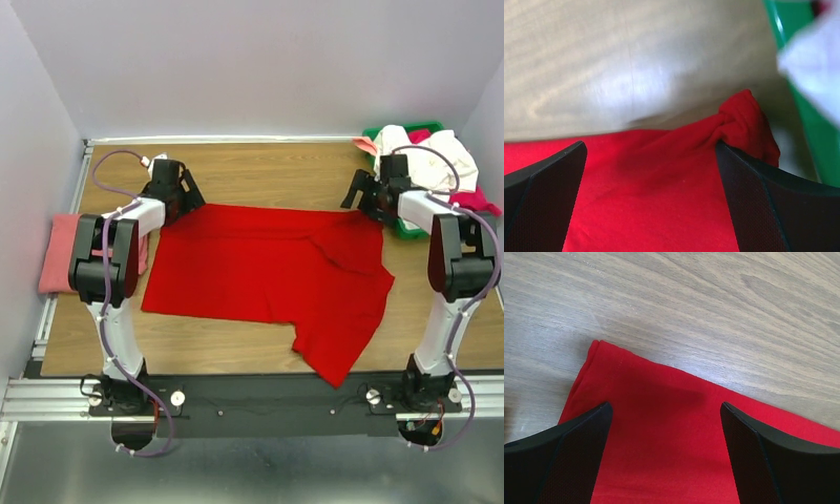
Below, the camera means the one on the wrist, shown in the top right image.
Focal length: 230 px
**Question:** To get my fingers lined up with the cloth at (x=657, y=207), which way and how far do I move sideways (metres)?
**Answer:** right: 0.005 metres

**Question:** camera to the cloth at (x=657, y=207) distance pls
Measure in metres.
**Answer:** 0.172 metres

